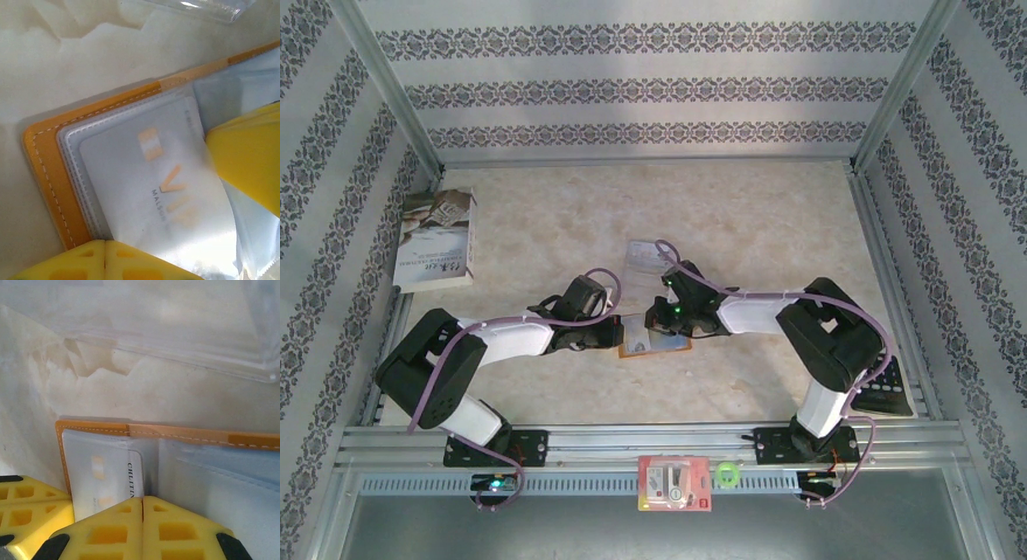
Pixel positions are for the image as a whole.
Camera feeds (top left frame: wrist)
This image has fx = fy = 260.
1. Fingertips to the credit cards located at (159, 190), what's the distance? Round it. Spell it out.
Three centimetres.
